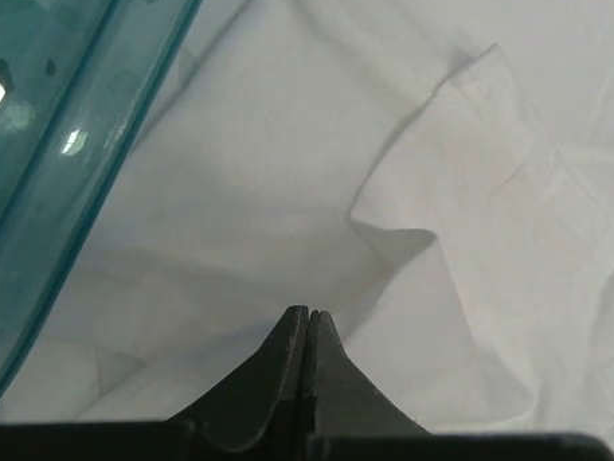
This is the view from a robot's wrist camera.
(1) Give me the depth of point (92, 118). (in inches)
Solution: That's 6.9in.
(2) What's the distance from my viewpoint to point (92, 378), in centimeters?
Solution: Its depth is about 18.4cm.
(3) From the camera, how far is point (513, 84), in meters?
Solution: Somewhere near 0.230m.
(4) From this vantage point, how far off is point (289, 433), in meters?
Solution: Close to 0.068m.
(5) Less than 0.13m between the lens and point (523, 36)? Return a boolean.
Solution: false
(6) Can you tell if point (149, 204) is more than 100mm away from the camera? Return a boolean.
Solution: true
